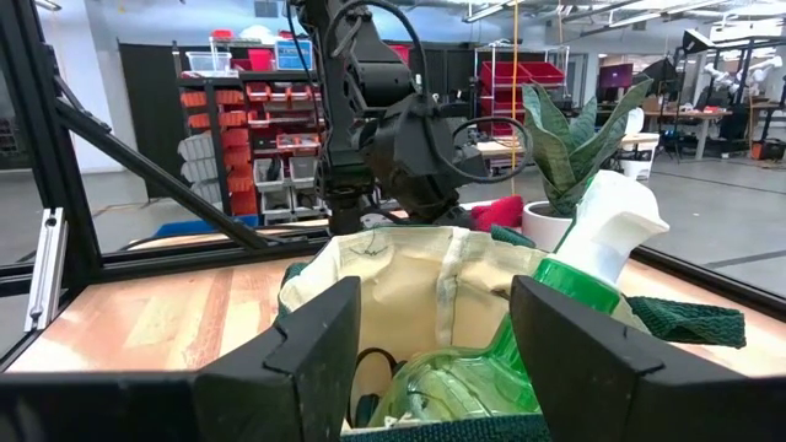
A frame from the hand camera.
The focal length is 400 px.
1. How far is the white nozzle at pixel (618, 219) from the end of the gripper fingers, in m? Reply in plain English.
The Euclidean distance from the gripper fingertips to the white nozzle at pixel (618, 219) is 0.104 m.
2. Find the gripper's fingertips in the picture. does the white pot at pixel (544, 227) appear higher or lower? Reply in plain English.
The white pot at pixel (544, 227) is higher in the picture.
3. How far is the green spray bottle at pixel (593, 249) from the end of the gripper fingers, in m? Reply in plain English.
The Euclidean distance from the gripper fingertips to the green spray bottle at pixel (593, 249) is 0.099 m.
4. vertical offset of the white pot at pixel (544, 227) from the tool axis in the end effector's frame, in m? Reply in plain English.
The TCP, moving up or down in the gripper's frame to center on the white pot at pixel (544, 227), needs to go 0.129 m down.
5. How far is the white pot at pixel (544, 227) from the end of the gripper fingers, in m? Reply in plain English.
The Euclidean distance from the gripper fingertips to the white pot at pixel (544, 227) is 0.442 m.
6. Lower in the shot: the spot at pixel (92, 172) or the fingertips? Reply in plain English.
In the shot, the fingertips appear lower than the spot at pixel (92, 172).
